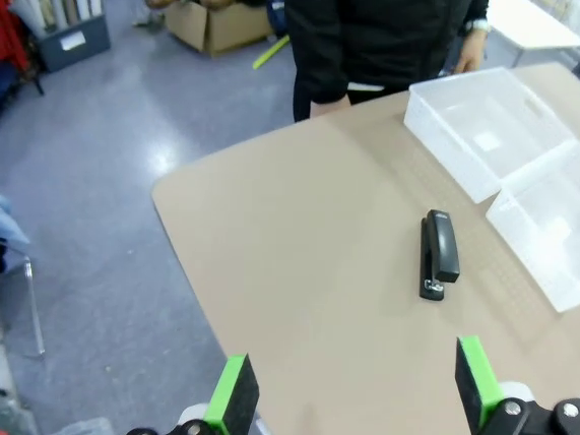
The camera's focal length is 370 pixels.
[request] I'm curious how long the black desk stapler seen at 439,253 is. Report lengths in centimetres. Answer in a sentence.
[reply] The estimated length of the black desk stapler seen at 439,253 is 11.9 cm.
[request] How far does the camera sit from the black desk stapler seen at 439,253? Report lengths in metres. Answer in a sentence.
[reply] In this image, the depth of the black desk stapler seen at 439,253 is roughly 0.431 m.
